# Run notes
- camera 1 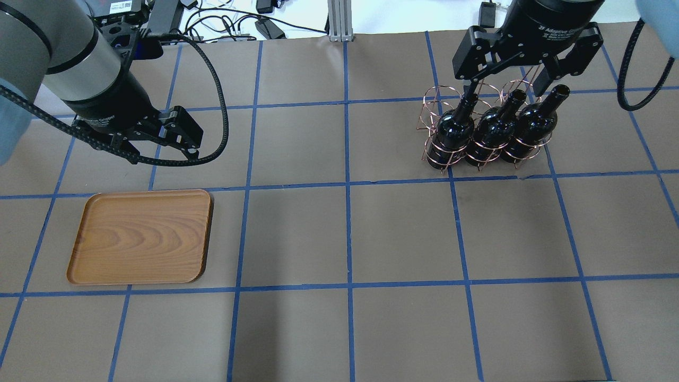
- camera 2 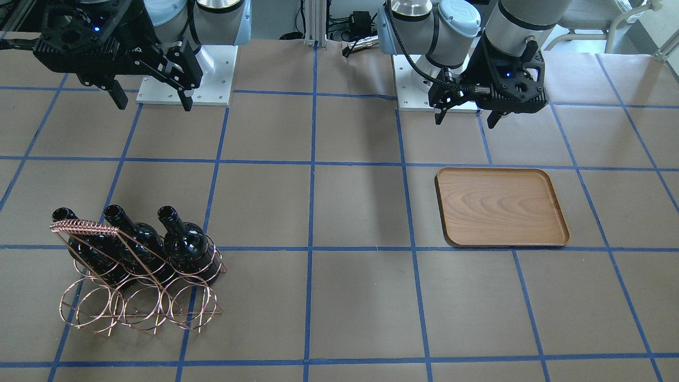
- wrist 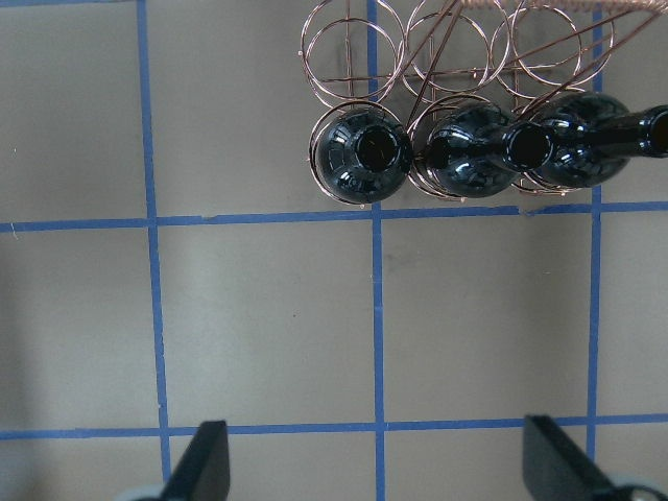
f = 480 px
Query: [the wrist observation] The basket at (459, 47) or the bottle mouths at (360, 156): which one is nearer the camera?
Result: The bottle mouths
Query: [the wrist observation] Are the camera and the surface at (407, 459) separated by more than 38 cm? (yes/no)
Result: Yes
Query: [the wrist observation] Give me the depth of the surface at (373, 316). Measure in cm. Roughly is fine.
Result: Around 53 cm
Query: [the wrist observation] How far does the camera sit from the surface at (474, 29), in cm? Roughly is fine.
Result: Around 50 cm
